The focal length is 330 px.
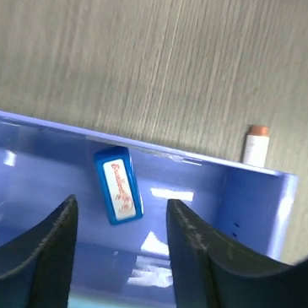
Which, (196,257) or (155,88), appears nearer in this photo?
(196,257)

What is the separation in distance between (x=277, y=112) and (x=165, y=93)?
0.076m

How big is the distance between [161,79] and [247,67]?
57 mm

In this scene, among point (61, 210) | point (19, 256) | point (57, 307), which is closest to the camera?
point (19, 256)

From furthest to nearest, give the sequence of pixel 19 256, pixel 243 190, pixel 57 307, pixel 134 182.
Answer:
pixel 243 190 > pixel 134 182 > pixel 57 307 > pixel 19 256

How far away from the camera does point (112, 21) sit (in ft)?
0.702

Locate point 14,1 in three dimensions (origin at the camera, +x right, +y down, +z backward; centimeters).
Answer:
(-8.9, -9.7, -20.7)

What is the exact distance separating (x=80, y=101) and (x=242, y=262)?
0.164 metres

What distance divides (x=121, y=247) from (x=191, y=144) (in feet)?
0.273

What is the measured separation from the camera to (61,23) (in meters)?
0.211

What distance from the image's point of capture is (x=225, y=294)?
0.216 feet

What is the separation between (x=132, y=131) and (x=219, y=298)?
0.519 feet

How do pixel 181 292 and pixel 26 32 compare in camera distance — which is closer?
pixel 181 292

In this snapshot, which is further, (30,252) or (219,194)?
(219,194)

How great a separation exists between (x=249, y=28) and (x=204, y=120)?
0.219 ft

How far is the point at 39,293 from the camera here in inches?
3.09

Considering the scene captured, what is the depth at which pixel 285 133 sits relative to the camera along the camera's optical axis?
230mm

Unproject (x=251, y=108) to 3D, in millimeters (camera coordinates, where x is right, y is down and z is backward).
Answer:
(65, -30, -227)

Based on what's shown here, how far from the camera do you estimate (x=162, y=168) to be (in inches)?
8.68

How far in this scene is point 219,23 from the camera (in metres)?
0.221

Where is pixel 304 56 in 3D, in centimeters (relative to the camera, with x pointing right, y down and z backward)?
(10.1, -6.5, -22.9)

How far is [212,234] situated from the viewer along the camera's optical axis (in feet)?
0.332

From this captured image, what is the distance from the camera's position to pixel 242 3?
0.223 meters
